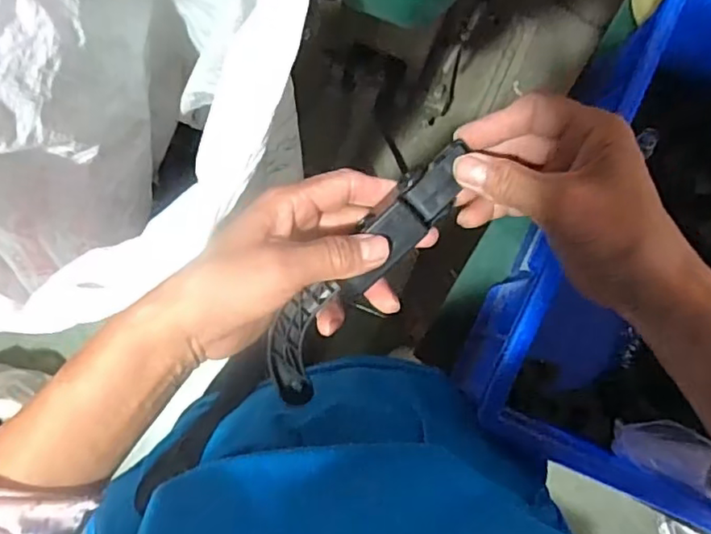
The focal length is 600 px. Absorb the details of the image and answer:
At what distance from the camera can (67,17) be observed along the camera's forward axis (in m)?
0.535

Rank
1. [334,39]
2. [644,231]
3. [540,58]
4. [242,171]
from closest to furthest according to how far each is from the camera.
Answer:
[644,231]
[242,171]
[334,39]
[540,58]

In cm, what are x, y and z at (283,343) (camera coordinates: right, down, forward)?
(-4.2, 4.5, 35.3)

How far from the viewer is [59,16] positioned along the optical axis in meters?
0.526

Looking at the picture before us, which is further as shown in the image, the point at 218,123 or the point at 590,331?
the point at 590,331

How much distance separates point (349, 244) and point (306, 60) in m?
0.888

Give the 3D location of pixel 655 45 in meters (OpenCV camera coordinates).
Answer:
(0.200, -0.148, 0.398)

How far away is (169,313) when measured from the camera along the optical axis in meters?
0.295

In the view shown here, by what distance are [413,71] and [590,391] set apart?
71.4cm

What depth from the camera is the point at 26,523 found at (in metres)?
0.275

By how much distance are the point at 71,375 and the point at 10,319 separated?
20.1 cm

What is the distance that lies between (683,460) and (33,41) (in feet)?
1.990

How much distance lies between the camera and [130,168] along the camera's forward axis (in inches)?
35.47

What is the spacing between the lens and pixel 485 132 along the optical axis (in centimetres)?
31.9

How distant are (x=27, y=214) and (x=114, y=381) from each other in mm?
506

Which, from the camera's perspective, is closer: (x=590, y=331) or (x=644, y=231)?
(x=644, y=231)

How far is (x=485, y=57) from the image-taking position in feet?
3.900

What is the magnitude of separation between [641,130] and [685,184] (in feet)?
0.184

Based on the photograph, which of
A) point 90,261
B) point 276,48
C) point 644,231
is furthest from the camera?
point 90,261

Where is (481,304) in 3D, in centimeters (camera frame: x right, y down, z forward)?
(11.3, 3.4, 53.7)

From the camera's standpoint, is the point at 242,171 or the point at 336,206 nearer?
the point at 336,206

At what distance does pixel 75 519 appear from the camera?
0.979 ft

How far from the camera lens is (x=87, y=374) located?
0.291m
